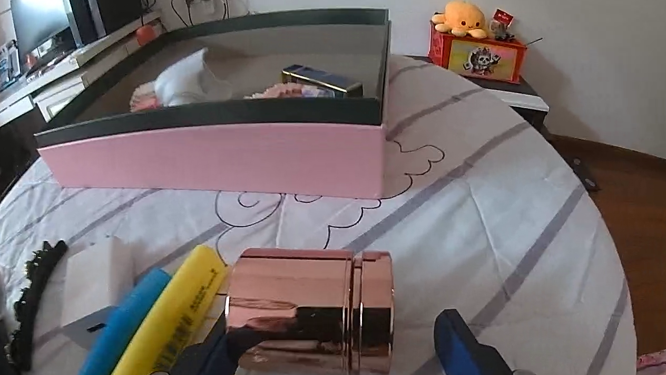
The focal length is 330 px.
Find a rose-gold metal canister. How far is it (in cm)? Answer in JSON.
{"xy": [307, 311], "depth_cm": 9.4}
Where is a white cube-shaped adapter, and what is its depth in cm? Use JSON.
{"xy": [100, 273], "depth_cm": 12.8}
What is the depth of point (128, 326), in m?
0.111
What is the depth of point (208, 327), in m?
0.130
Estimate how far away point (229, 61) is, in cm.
33.7
